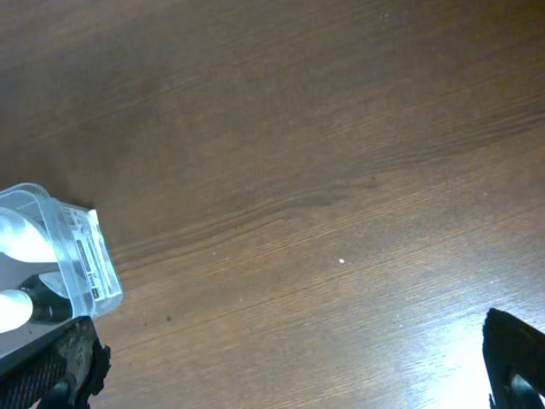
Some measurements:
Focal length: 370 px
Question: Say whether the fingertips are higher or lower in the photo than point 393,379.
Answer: higher

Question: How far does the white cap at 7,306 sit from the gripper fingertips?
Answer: 11.3 in

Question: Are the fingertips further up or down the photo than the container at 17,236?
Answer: down

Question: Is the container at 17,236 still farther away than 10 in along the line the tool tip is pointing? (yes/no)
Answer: no

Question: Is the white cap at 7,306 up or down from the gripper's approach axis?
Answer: down

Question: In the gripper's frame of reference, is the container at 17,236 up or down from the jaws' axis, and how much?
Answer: 3.4 in down

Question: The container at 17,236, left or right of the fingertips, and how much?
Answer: 8.6 in left

